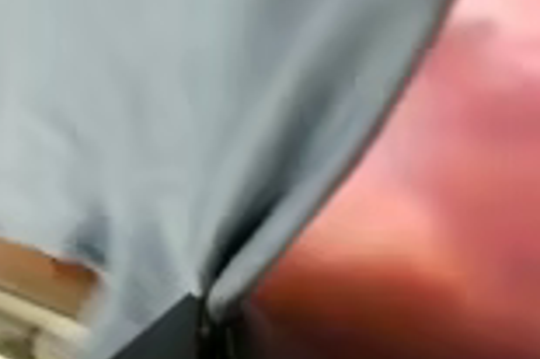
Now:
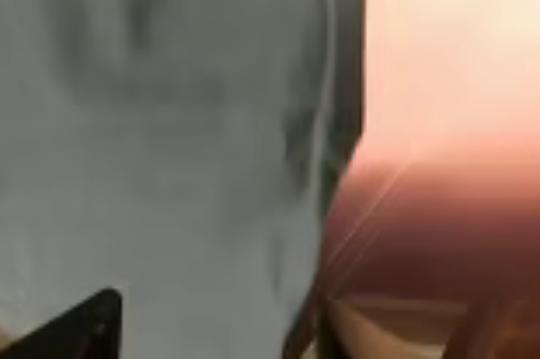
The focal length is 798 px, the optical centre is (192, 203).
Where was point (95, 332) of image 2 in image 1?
on the gripper
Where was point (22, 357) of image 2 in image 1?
on the gripper
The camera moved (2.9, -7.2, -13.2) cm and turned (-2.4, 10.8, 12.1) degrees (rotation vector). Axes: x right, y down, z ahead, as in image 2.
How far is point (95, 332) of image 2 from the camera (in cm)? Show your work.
In image 1: it moves with the camera, so can't triangulate
Depth by eye ≈ 14.0 cm
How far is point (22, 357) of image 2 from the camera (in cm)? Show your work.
In image 1: it moves with the camera, so can't triangulate
Depth by eye ≈ 12.5 cm
